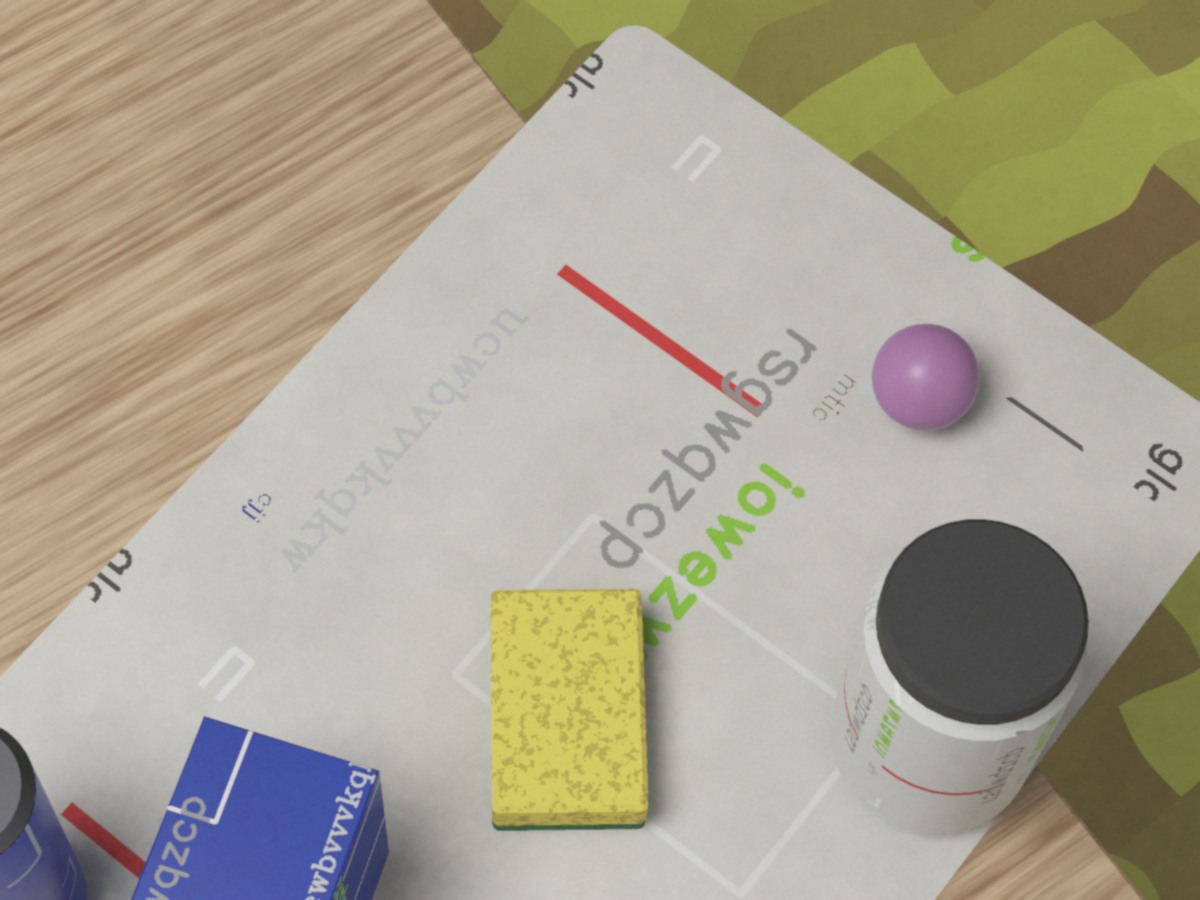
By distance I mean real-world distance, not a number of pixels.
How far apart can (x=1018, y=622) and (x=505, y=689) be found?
8.06 inches

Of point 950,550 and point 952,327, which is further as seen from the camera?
point 952,327

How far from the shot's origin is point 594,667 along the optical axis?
3.397 feet

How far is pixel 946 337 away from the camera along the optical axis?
108.3cm

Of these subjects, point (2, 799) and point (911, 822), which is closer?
point (2, 799)

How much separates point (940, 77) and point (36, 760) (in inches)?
44.06

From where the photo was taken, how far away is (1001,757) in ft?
3.136

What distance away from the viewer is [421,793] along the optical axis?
1038mm

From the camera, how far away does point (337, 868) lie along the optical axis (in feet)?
3.032

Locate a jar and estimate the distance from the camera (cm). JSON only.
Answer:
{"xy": [958, 675], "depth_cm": 92.4}

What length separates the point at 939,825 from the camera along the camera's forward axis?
3.355 ft

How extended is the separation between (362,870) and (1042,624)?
0.253m

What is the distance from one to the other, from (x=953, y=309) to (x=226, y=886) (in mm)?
401

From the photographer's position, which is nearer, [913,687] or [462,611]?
[913,687]

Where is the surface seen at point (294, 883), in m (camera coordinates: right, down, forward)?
(-0.102, 0.145, 0.921)

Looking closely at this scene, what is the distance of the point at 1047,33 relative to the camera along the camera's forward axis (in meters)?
2.003

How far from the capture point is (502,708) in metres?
1.027

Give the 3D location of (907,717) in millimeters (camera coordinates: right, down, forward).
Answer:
(105, 91, 941)
